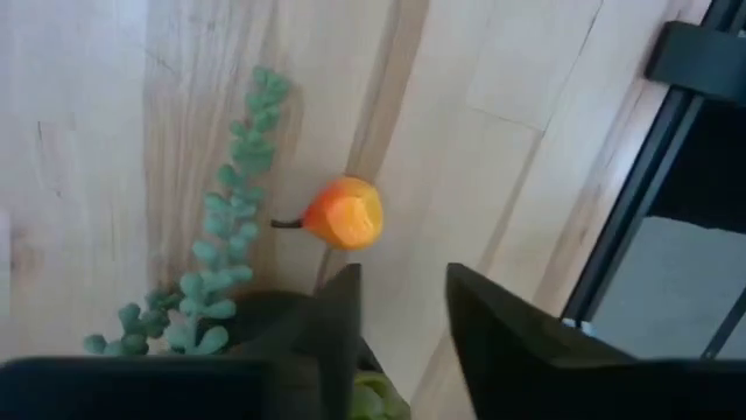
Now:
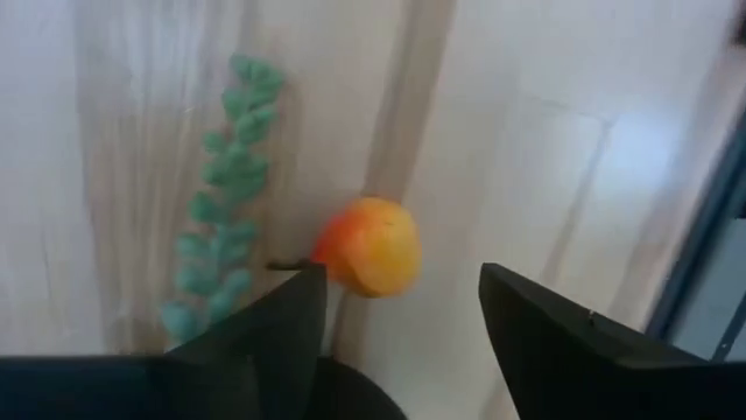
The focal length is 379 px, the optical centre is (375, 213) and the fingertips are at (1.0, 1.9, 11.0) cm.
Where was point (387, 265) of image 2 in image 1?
[357, 227]
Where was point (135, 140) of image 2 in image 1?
[181, 125]
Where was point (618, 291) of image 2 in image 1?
[546, 270]
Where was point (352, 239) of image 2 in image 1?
[334, 207]
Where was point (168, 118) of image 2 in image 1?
[205, 109]
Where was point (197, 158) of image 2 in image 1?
[225, 138]
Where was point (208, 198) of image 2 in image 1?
[230, 169]
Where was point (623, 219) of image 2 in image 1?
[550, 214]
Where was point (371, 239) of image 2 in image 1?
[345, 205]
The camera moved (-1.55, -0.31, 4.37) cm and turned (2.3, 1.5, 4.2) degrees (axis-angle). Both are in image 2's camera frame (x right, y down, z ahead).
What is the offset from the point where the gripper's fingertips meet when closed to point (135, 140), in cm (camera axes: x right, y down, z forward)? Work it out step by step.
In image 1: (181, 125)
Lens distortion: small
With the camera's turn undone = (181, 125) rotated by (-2.3, -1.5, -4.2) degrees = (164, 155)
Parallax in x = 164 - 135 = 29 px
Pixels from centre = 164 - 375 = -211 px
Depth = (focal length × move right - pixels from centre × move ahead) / parallax = (379 × (-1.55) - (-211) × 4.37) / 29 = (-587.45 - (-922.07)) / 29 = 334.62 / 29 = 11.5 cm
Right of the camera = (x - centre x) × depth / focal length = (135 - 375) × 11.5 / 379 = -7.3 cm
Down from the camera = (y - centre y) × depth / focal length = (140 - 213) × 11.5 / 379 = -2.2 cm
From the fingertips = (right, down, depth) - fingertips = (-7.3, -2.2, 11.5) - (1.0, 1.9, 11.0) = (-8.3, -4.1, 0.5) cm
Would the fingertips close on that exact spot? no
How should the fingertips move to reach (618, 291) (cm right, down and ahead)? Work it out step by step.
In image 1: (546, 270)
Lens distortion: small
With the camera's turn undone = (546, 270) rotated by (-2.3, -1.5, -4.2) degrees = (539, 273)
Parallax in x = 539 - 618 = -79 px
Pixels from centre = 539 - 375 = 164 px
Depth = (focal length × move right - pixels from centre × move ahead) / parallax = (379 × (-1.55) - 164 × 4.37) / (-79) = (-587.45 - 716.68) / (-79) = -1304.13 / (-79) = 16.5 cm
Right of the camera = (x - centre x) × depth / focal length = (618 - 375) × 16.5 / 379 = 10.6 cm
Down from the camera = (y - centre y) × depth / focal length = (291 - 213) × 16.5 / 379 = 3.4 cm
From the fingertips = (right, down, depth) - fingertips = (10.6, 3.4, 16.5) - (1.0, 1.9, 11.0) = (9.6, 1.5, 5.5) cm
Would the fingertips close on that exact spot? no
